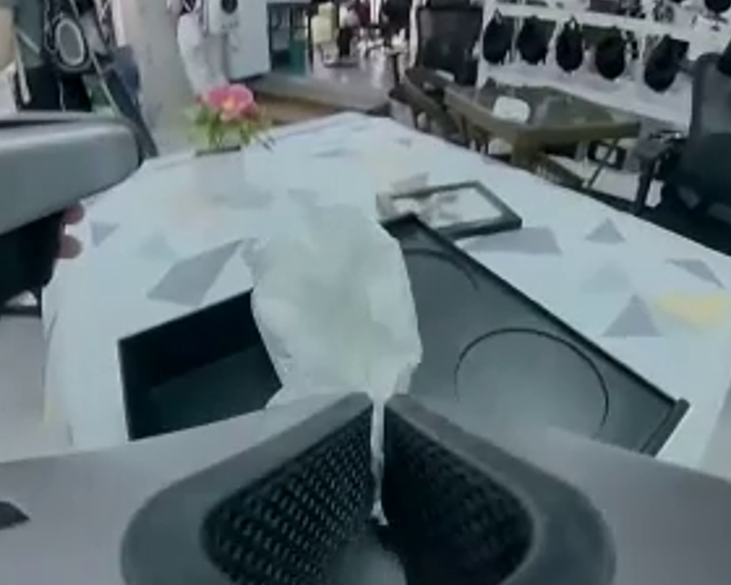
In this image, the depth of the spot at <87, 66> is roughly 40 in.
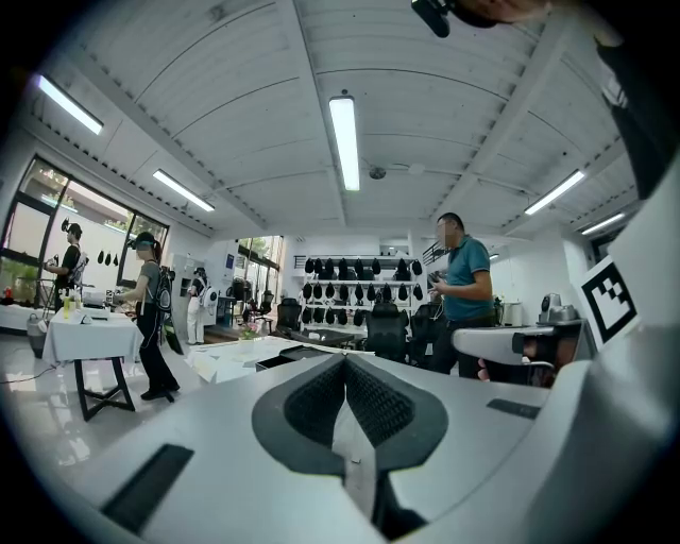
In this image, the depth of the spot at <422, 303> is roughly 102 in.
